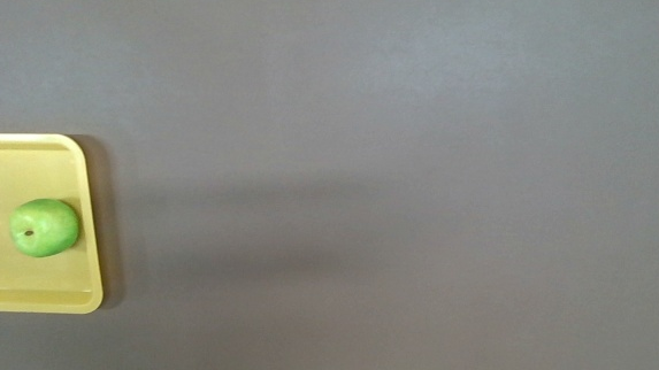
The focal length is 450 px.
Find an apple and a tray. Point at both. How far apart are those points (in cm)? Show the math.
Apple: at (44, 228), depth ≈ 58.9 cm
Tray: at (18, 286), depth ≈ 68.9 cm
Gap across the image ≈ 14.2 cm
Depth gap = 68.9 - 58.9 = 10.0 cm
Distance = √(gap across the image² + depth gap²) = √(14.2² + 10.0²) = 17.4 cm
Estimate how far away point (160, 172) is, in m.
0.630
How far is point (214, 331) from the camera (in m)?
0.686
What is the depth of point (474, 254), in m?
0.626
